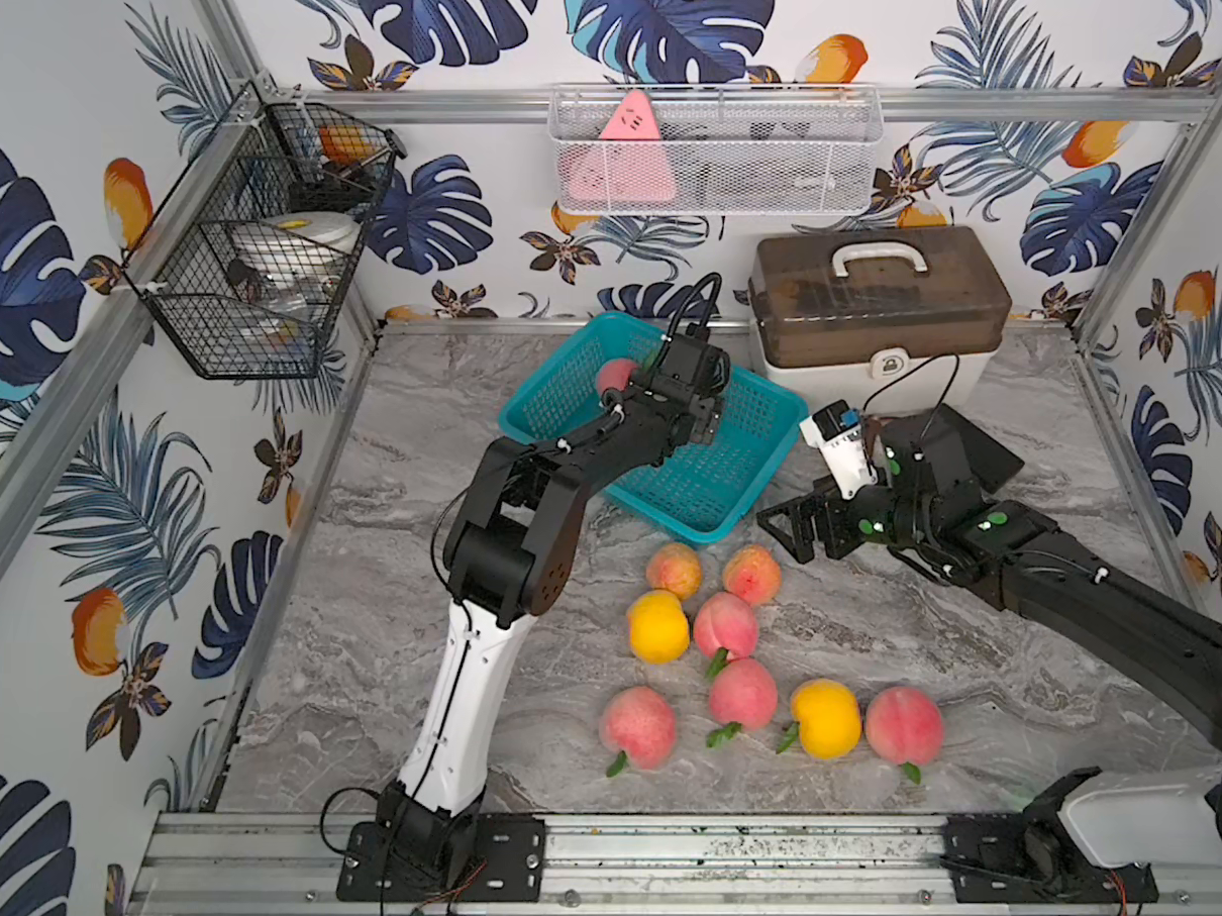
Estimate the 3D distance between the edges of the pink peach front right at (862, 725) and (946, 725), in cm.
8.6
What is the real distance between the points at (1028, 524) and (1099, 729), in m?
0.39
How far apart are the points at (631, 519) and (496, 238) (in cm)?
48.8
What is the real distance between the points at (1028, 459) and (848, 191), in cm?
47.8
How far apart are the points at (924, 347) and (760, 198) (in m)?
0.31
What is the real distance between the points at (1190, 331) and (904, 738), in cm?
68.4
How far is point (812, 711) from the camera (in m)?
0.80
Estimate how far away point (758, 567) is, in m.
0.90
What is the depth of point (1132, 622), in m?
0.51
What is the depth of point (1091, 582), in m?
0.54
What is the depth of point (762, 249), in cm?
104.2
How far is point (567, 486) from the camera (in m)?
0.61
